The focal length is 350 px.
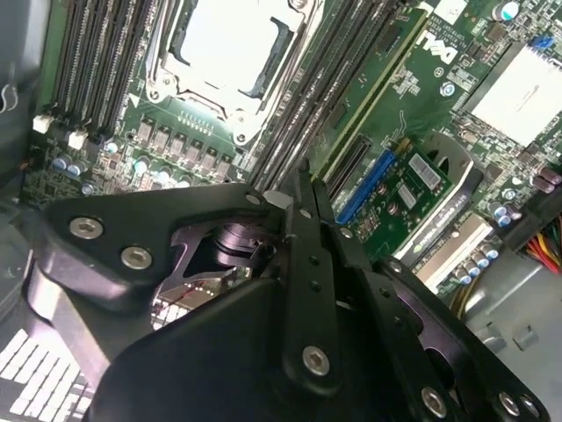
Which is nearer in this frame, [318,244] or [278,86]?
[318,244]

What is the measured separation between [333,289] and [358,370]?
0.77 inches

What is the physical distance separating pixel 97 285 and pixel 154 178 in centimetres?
17.5

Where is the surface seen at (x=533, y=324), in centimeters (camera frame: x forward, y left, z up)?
(21.8, -16.1, -7.4)

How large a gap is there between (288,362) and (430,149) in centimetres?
15.9

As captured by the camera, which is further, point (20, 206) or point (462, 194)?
point (20, 206)

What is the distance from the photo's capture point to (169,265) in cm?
7.6

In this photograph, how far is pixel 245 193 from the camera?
0.118 meters

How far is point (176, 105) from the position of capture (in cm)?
20.6

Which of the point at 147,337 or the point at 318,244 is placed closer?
the point at 147,337

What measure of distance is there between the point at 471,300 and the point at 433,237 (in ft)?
0.444

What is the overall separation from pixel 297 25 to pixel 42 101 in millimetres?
155

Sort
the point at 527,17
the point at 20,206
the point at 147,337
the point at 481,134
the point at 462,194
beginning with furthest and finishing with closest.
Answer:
the point at 20,206 → the point at 481,134 → the point at 527,17 → the point at 462,194 → the point at 147,337

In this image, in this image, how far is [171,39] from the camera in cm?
18.4

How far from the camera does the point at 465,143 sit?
0.217 meters

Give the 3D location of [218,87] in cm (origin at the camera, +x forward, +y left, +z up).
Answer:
(19.6, 3.5, 6.8)

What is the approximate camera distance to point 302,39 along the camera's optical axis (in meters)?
0.185

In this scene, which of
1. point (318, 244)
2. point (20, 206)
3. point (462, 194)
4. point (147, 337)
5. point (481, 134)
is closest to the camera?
point (147, 337)

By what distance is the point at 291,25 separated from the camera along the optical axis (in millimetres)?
180

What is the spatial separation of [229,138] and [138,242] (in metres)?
0.150

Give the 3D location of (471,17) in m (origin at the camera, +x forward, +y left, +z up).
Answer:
(0.181, -0.101, 0.101)

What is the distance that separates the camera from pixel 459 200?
0.157 m

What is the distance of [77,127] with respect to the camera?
203 mm
